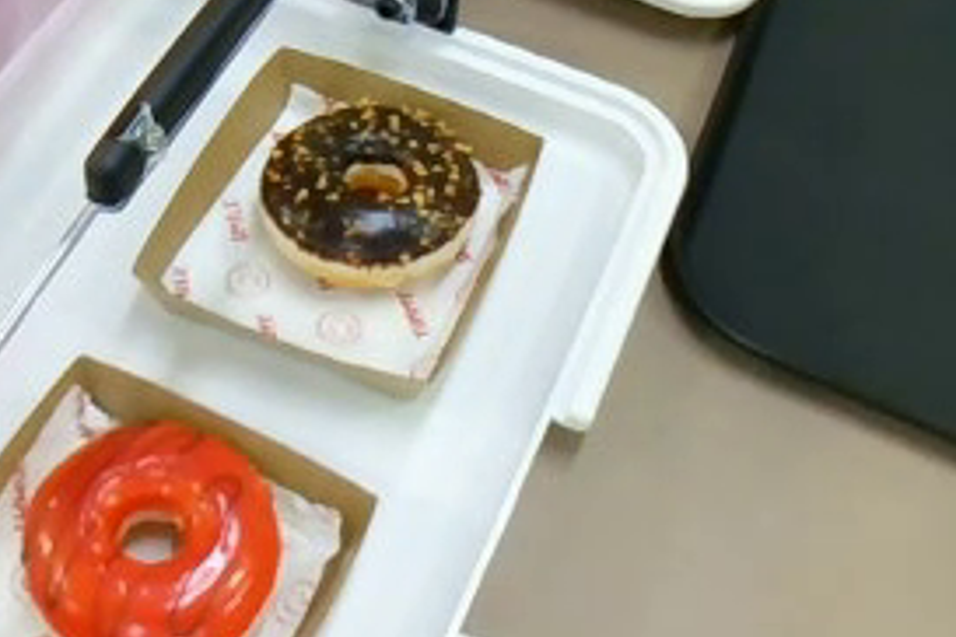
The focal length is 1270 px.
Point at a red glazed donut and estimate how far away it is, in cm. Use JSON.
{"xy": [138, 614], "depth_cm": 41.8}
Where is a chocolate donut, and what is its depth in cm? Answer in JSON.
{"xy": [372, 183], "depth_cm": 53.4}
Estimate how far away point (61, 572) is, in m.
0.424
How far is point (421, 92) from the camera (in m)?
0.562
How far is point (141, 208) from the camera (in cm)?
55.1
